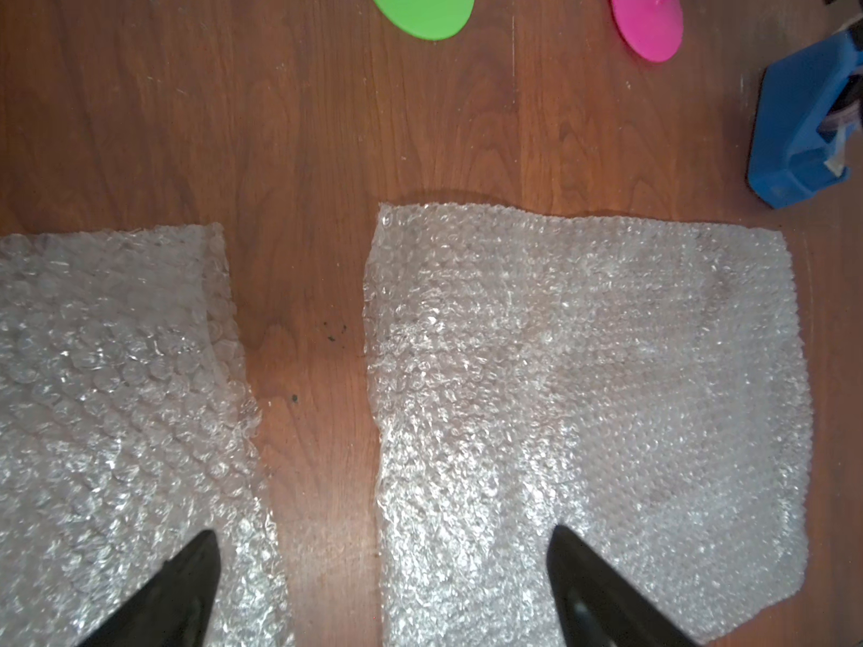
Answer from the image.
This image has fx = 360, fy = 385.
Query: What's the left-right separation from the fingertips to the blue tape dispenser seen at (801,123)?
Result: Approximately 31.9 centimeters right.
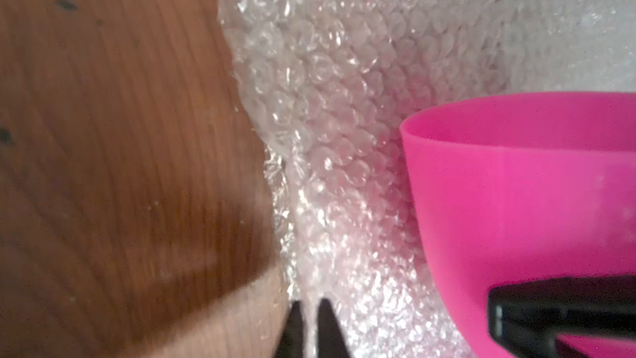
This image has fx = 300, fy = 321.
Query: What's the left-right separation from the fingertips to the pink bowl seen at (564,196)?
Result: Approximately 5.7 centimeters right.
